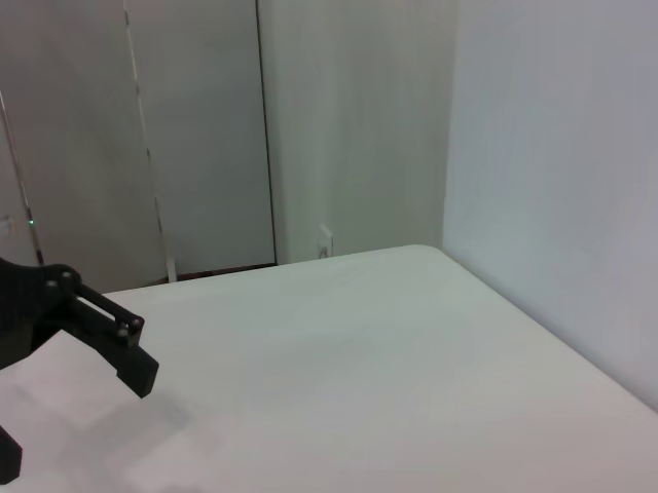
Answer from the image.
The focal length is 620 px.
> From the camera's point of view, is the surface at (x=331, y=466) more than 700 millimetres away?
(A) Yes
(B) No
B
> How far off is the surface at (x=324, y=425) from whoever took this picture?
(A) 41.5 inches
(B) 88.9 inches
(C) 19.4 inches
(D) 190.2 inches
C
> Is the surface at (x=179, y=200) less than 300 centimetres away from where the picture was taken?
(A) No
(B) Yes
B
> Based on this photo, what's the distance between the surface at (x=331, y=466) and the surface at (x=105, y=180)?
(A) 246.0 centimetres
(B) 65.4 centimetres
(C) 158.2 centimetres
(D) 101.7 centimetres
C
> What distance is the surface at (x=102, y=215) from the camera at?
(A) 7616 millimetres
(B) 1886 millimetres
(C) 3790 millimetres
B
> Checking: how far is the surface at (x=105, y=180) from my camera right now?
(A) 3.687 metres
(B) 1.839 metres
B
